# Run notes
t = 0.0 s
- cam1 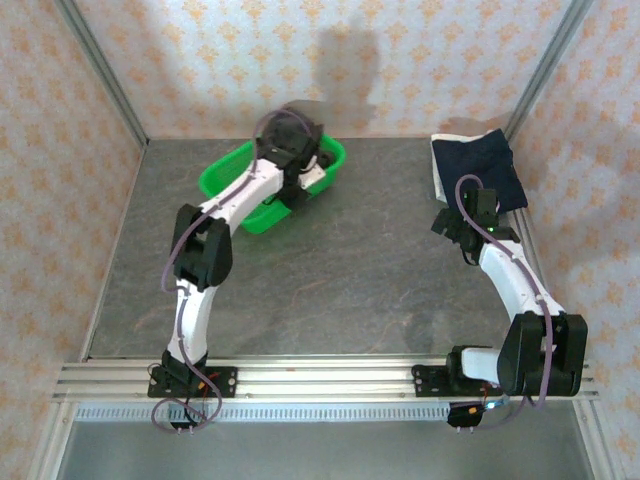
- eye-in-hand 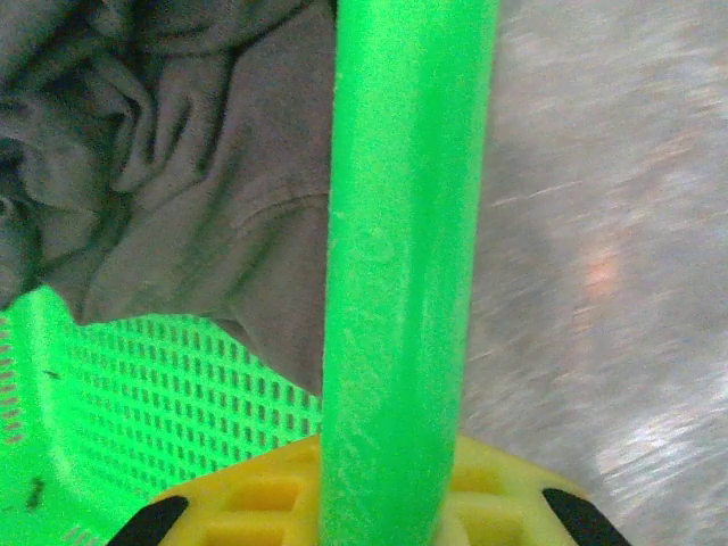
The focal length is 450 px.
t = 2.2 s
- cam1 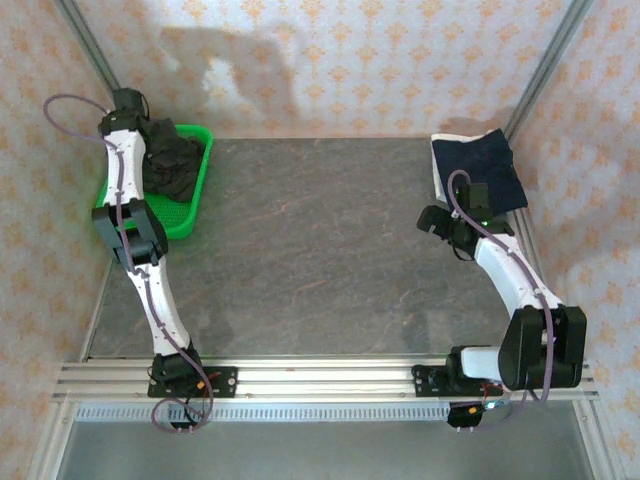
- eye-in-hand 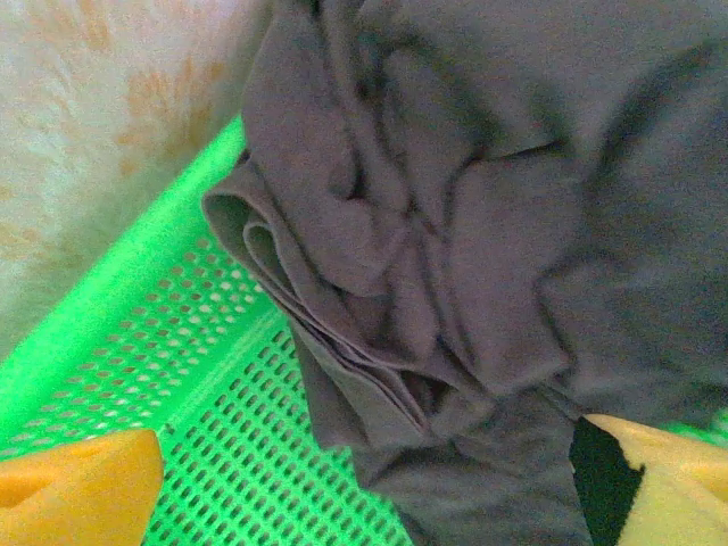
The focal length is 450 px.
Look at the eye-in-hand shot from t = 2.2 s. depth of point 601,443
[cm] 8.2 centimetres, roughly.
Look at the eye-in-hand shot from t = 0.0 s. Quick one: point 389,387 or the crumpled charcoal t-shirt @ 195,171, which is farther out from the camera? I think the crumpled charcoal t-shirt @ 195,171.
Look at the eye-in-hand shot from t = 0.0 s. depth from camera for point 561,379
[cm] It's 16.6 centimetres away.
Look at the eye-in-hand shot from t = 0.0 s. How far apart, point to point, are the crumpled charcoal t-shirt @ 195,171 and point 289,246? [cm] Roughly 4.3 centimetres in a straight line.
